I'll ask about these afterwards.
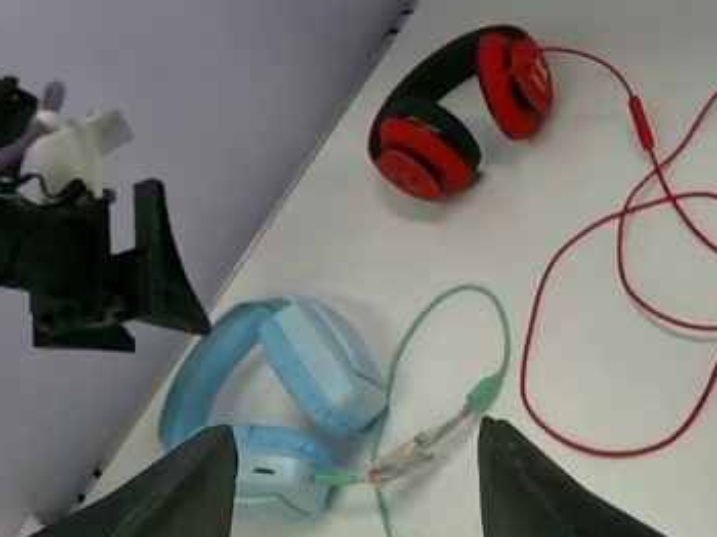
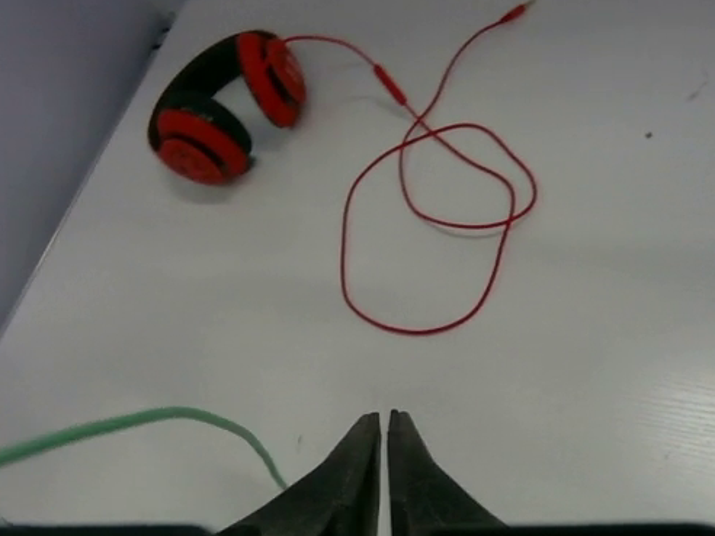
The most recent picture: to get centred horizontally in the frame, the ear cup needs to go right.
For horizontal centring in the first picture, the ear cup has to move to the left.
